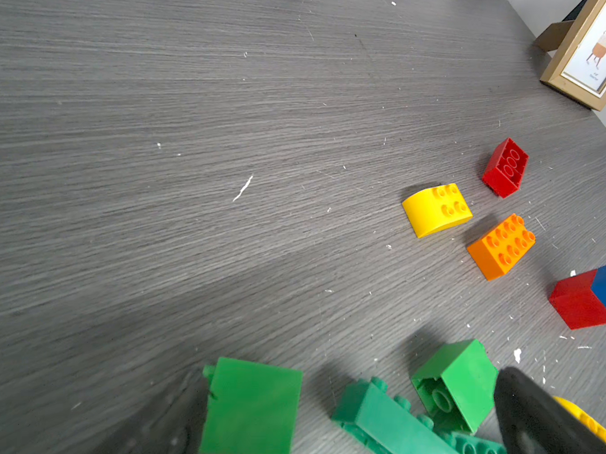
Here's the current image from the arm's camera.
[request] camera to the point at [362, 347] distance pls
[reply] About 0.190 meters
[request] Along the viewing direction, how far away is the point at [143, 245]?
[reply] About 0.179 meters
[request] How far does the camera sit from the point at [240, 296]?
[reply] About 0.182 meters
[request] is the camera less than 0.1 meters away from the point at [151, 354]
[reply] No
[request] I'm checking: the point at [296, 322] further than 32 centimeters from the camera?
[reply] No
